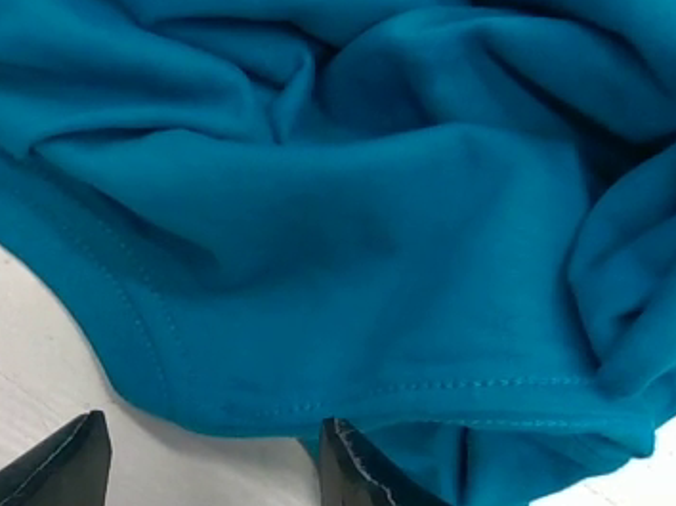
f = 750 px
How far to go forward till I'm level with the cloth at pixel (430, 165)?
Roughly 3.8 centimetres.
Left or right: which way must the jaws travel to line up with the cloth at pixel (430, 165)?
Right.
